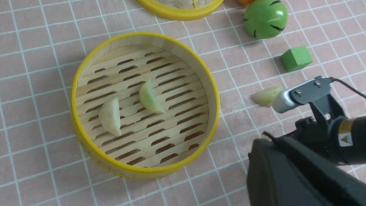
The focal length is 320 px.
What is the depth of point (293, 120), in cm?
58.8
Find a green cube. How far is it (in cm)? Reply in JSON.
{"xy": [296, 58], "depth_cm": 58.9}
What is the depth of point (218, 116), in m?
0.476
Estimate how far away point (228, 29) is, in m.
0.636
